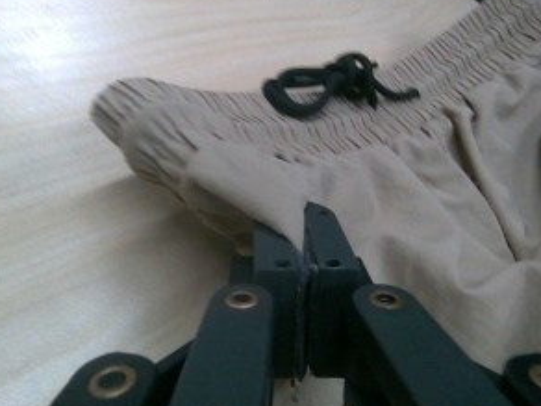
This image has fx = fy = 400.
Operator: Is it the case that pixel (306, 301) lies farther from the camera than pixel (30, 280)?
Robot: nope
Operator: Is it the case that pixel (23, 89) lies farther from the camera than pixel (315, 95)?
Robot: nope
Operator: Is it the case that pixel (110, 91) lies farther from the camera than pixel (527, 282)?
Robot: nope
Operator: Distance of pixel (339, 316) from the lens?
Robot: roughly 3.1 in
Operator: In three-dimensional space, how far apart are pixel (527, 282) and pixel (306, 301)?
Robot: roughly 6.3 in
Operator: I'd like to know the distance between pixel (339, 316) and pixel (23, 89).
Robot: roughly 6.2 in
